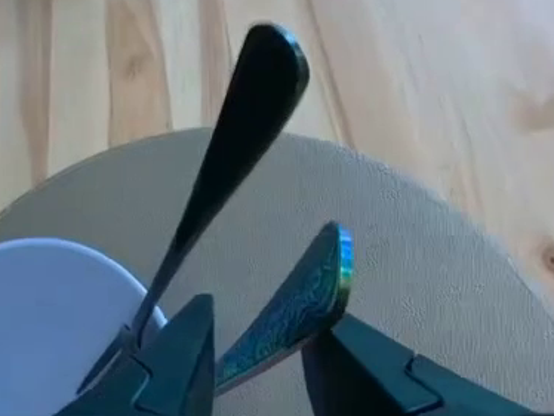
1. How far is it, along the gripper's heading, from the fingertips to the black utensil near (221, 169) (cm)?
2.0 cm.
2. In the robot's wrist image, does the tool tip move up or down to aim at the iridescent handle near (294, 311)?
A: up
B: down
A
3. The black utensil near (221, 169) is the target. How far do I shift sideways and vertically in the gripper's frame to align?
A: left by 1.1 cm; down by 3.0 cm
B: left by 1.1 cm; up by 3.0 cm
B
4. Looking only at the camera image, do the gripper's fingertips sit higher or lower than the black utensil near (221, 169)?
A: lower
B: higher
A
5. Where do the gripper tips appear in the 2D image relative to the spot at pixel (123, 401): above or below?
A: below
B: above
B
